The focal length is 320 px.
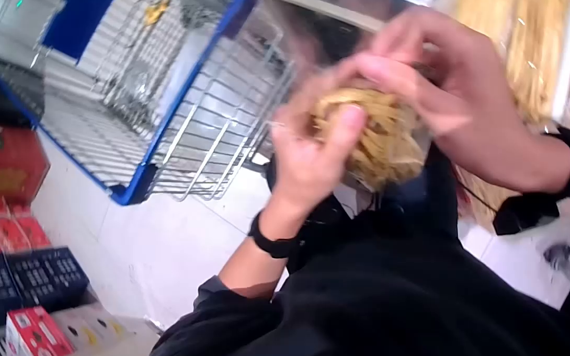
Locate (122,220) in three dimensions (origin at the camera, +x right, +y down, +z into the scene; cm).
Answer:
(-81.3, 24.3, 148.0)

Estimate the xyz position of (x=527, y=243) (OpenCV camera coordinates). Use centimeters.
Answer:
(97.0, 31.0, 101.2)

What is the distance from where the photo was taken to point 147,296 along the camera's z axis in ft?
4.810

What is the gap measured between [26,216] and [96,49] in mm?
1542

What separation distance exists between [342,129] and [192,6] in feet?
2.794

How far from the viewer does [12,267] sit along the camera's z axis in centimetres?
111.9

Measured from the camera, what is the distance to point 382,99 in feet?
0.772

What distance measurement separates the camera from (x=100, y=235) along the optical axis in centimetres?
153.2

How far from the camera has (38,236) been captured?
1.601 m

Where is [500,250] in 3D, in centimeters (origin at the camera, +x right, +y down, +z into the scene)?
(84.1, 32.0, 104.1)

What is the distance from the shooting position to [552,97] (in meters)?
0.339

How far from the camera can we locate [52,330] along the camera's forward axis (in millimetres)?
1023

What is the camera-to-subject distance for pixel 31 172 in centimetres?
153.6

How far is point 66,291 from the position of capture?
1346 mm
